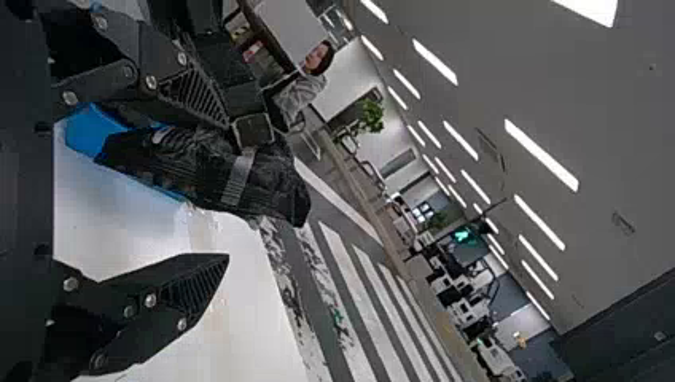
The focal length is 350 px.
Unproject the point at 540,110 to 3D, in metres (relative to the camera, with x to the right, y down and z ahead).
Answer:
(2.173, -0.868, 3.777)

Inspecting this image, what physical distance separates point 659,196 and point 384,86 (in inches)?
219.55

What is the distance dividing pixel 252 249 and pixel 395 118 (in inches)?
291.11

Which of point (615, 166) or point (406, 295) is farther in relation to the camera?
point (406, 295)

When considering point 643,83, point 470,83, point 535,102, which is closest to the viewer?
point 643,83

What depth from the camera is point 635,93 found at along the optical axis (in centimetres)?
244.9

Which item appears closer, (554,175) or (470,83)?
(554,175)

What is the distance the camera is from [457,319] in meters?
8.708

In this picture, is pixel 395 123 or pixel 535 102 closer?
pixel 535 102

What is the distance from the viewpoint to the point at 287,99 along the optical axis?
2302mm

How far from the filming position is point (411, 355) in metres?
3.990

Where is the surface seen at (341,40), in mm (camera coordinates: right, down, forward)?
(-30, -3257, 7535)

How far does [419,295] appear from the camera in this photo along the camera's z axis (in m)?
6.801

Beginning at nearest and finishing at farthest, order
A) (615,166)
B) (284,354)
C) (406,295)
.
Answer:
1. (284,354)
2. (615,166)
3. (406,295)

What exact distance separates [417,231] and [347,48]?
4.388 metres

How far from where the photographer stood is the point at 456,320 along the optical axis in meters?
8.720

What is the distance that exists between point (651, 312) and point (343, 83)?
23.271 ft

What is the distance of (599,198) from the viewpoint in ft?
12.373

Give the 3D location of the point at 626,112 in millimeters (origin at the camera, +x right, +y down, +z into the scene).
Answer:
(2178, -594, 2632)

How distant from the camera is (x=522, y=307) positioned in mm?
8922

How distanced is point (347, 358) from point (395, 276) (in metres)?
3.750

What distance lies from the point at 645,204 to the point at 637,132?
34.00 inches

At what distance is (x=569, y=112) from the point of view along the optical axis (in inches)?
130.24
